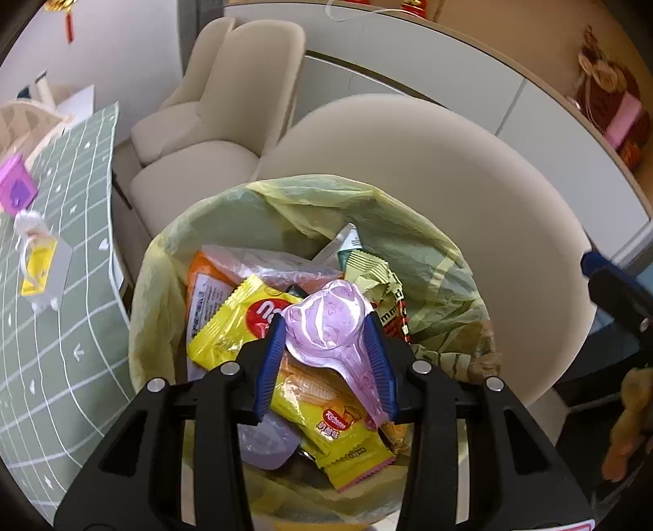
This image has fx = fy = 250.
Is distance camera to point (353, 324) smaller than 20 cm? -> Yes
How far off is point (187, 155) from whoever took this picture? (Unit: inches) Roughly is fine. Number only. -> 29
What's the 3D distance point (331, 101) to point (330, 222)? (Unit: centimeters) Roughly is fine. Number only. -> 67
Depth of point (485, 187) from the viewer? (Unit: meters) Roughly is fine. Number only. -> 0.16
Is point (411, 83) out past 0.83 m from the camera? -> No
